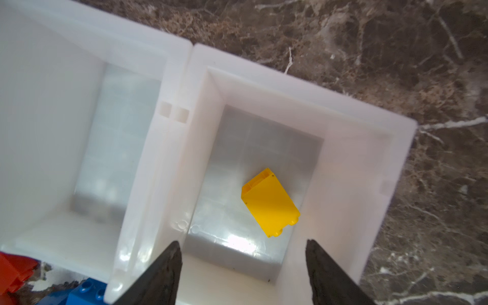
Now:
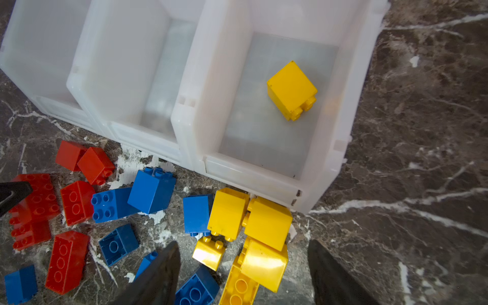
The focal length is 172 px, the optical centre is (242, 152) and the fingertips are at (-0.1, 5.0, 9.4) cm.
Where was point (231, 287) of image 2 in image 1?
out of view
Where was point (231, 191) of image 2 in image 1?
out of view
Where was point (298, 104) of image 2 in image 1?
[278, 230]
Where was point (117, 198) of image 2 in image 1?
out of view
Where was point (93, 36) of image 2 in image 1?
out of view
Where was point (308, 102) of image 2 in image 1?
[290, 223]
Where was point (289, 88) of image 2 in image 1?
[267, 210]
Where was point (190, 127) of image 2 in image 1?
out of view
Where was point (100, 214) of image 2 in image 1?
out of view
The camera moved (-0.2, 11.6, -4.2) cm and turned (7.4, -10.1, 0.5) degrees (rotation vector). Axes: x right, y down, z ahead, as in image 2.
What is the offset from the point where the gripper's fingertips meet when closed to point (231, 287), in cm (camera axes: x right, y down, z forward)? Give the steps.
In image 1: out of view, so can't triangulate
Estimated depth ≈ 17.6 cm
Right of the camera ≈ -1.1 cm
Down from the camera ≈ 13.0 cm
From the fingertips = (right, down, depth) − fingertips = (-1.1, 13.0, 17.6) − (-0.1, 5.0, 9.4) = (-1.0, 8.0, 8.2) cm
Would closing now pinch that exact spot? no
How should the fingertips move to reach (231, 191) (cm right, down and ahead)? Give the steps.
In image 1: out of view, so can't triangulate
Estimated depth ≈ 18.1 cm
Right of the camera ≈ -1.2 cm
Down from the camera ≈ 3.9 cm
From the fingertips = (right, down, depth) − fingertips = (-1.2, 3.9, 18.1) − (-0.1, 5.0, 9.4) = (-1.1, -1.1, 8.7) cm
Would closing now pinch that exact spot? no
